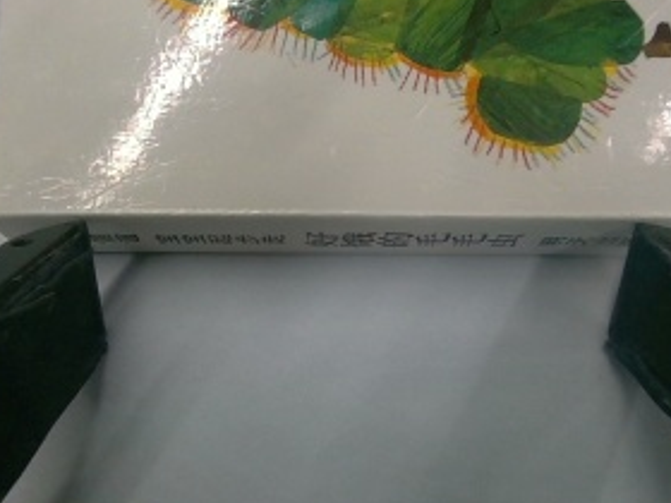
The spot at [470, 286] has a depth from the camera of 100 millimeters.
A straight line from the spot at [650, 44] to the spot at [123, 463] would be 121 millimeters long.
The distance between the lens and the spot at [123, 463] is 86 millimeters.
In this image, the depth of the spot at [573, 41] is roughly 97 millimeters.
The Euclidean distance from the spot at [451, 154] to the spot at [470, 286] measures 26 millimeters.
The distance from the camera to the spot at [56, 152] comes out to 82 millimeters.
